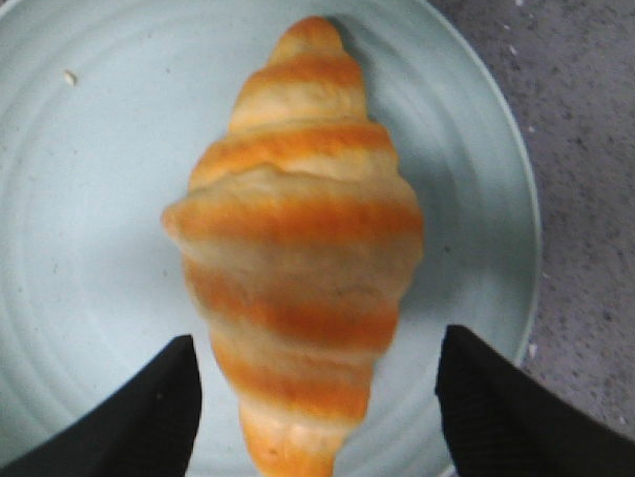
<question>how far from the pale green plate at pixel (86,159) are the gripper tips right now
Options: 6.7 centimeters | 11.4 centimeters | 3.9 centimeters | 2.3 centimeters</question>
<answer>11.4 centimeters</answer>
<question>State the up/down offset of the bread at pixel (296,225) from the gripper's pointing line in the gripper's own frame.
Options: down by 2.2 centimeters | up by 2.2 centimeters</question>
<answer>up by 2.2 centimeters</answer>
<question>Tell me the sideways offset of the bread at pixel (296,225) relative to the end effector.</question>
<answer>left by 0.8 centimeters</answer>
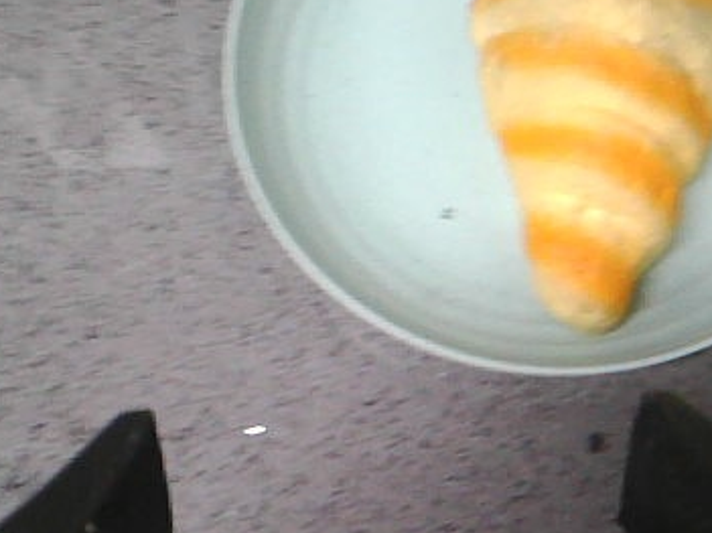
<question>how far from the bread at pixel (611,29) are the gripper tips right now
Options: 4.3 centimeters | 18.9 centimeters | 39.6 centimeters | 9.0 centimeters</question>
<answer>18.9 centimeters</answer>
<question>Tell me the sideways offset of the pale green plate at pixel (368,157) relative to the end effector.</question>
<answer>left by 0.8 centimeters</answer>
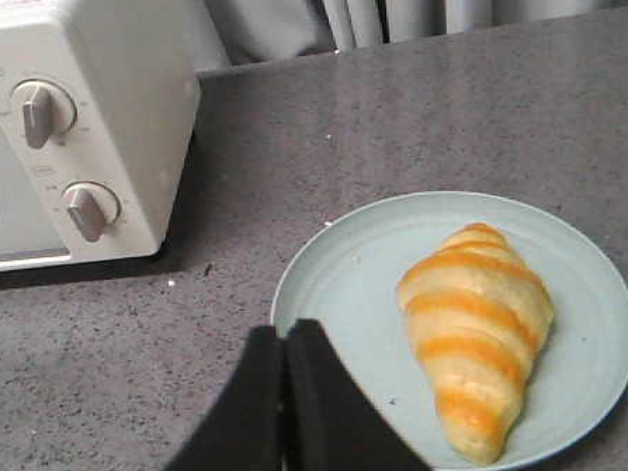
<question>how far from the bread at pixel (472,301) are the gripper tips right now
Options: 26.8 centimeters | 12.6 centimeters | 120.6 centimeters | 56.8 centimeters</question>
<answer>26.8 centimeters</answer>
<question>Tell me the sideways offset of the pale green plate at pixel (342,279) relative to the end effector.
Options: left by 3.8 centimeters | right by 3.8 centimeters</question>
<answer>right by 3.8 centimeters</answer>
